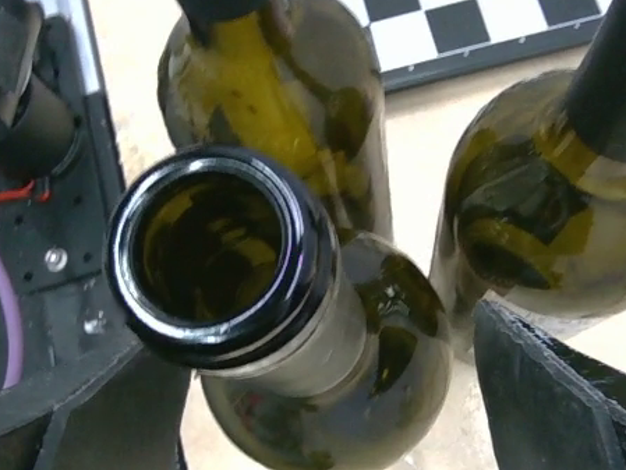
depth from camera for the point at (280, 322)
About 7.0 centimeters.
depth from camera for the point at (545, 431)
About 9.7 centimeters.
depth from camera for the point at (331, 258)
About 7.4 centimeters.
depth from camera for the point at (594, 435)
About 7.7 centimeters.
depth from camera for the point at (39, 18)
About 32.5 centimeters.
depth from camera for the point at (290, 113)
About 17.4 centimeters.
